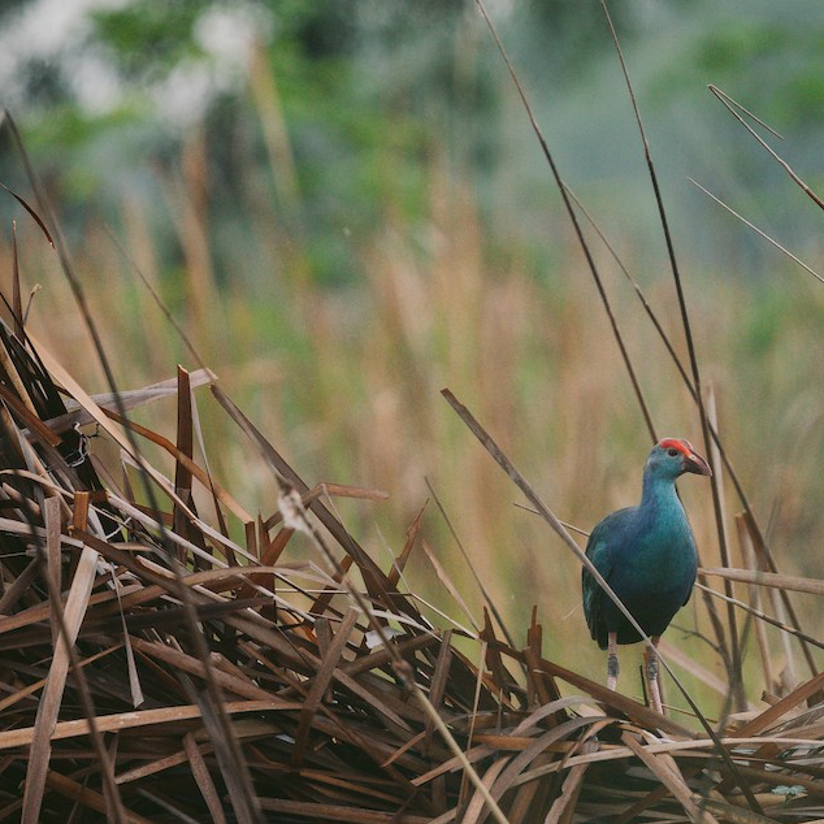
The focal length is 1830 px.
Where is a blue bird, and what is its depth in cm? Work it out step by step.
Location: (645, 562)
Opposite edges: (616, 686), (672, 438)
Size in the image = sqrt((672 - 616)^2 + (686 - 438)^2) = 254 px
Physical size: about 39.4 cm
Distance = focal length * physical size / size in the image = 1830 * 39.4 / 254 = 283.9 cm
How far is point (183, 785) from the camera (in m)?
2.003
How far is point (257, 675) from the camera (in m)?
2.055
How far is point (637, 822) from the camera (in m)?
2.029
